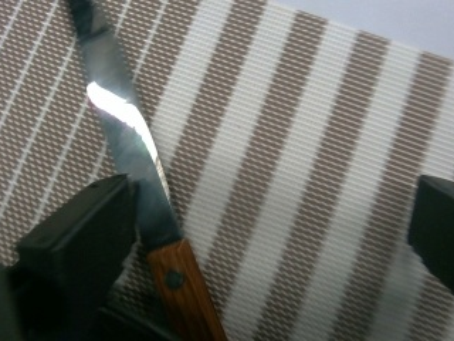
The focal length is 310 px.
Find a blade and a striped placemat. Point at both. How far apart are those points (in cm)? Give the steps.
Blade: pixel (109, 88), depth ~ 10.7 cm
Striped placemat: pixel (304, 112), depth ~ 10.5 cm
Gap in the image plane ~ 6.8 cm
Depth gap = 10.7 - 10.5 = 0.2 cm
Total distance = sqrt(gap in the image plane**2 + depth gap**2) = sqrt(6.8**2 + 0.2**2) = 6.8 cm
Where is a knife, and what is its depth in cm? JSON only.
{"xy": [180, 284], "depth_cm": 8.3}
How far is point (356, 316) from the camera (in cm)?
9.8
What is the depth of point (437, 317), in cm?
9.7
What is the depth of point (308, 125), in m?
0.105
